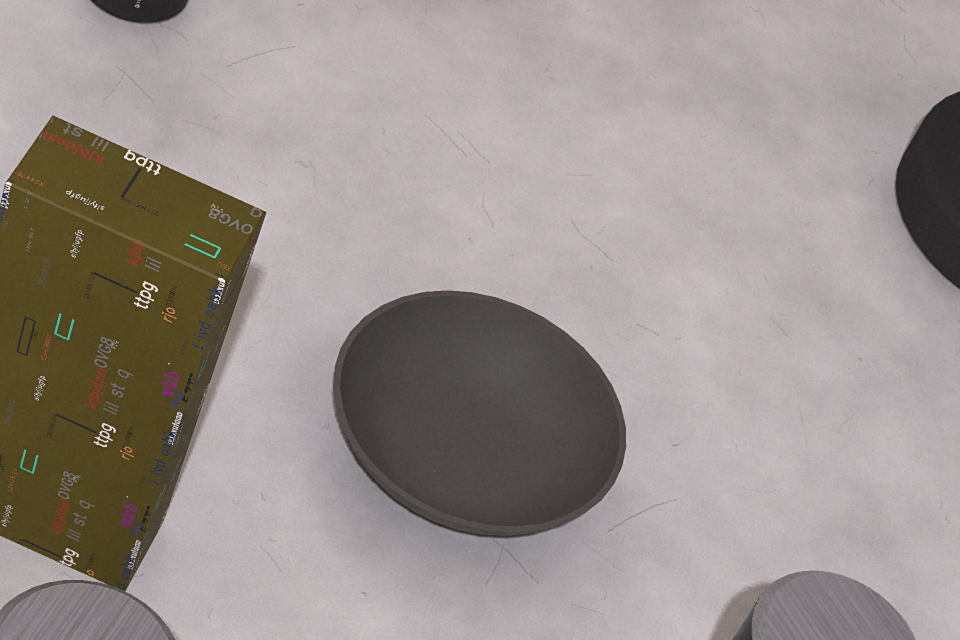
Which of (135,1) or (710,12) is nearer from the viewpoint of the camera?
(135,1)

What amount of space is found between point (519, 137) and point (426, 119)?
0.152 feet

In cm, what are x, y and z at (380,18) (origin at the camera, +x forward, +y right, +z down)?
(126.7, -4.9, -14.8)

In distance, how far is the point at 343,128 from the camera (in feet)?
3.968

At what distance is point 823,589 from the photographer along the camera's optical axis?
0.947 m

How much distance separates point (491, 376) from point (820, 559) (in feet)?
0.535

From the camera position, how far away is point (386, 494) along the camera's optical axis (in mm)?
1076

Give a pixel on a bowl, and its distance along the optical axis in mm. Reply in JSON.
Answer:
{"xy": [479, 413], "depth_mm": 1114}

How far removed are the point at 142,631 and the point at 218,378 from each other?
0.252 meters

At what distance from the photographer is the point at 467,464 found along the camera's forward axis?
1093mm

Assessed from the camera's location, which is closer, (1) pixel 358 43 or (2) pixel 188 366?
(2) pixel 188 366

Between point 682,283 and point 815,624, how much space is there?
0.302 metres

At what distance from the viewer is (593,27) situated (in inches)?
51.52

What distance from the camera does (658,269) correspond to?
1.209m

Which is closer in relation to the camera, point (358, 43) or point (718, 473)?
point (718, 473)

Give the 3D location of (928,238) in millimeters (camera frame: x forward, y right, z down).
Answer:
(1258, 218, -40)

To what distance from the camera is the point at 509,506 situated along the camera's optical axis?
1.085m

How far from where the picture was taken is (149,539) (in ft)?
3.309
